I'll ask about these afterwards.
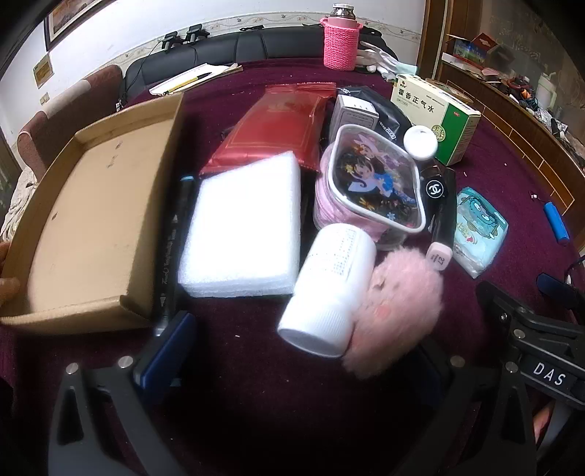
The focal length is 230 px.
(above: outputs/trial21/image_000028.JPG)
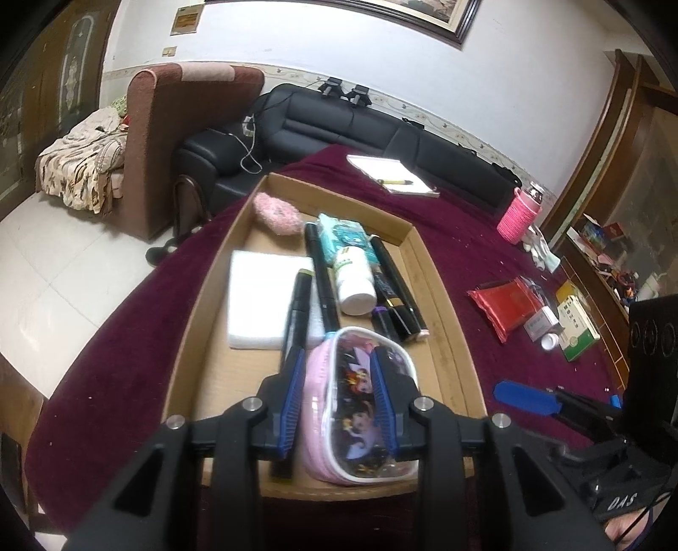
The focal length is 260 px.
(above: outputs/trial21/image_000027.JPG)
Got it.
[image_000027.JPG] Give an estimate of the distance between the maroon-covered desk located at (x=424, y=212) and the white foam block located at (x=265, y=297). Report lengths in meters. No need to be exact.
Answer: 0.41 m
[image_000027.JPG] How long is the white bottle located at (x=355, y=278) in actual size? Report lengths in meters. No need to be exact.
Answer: 0.06 m
